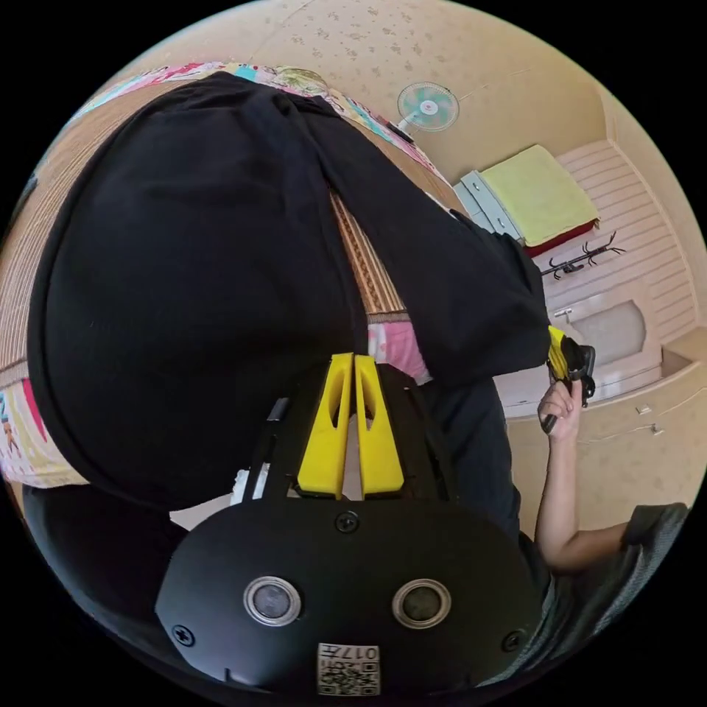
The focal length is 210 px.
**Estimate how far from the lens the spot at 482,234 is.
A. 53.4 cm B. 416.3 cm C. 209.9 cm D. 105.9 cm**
A

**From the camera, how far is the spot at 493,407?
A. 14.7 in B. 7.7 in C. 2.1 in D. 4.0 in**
A

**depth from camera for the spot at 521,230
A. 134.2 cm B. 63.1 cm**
A

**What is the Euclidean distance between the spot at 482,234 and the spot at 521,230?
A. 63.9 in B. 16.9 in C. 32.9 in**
A

